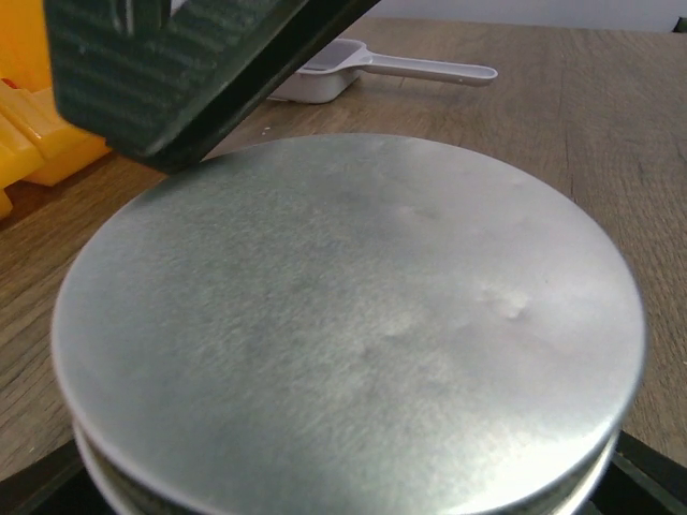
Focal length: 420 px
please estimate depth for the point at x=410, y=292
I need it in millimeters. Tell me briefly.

61 millimeters or so.

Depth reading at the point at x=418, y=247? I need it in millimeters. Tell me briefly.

Somewhere near 67 millimeters.

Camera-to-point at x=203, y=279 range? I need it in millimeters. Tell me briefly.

About 63 millimeters.

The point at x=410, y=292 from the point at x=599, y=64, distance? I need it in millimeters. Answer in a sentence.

I get 394 millimeters.

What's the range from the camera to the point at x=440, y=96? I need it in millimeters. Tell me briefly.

About 301 millimeters.

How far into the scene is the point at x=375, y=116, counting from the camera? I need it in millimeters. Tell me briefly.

Close to 275 millimeters.

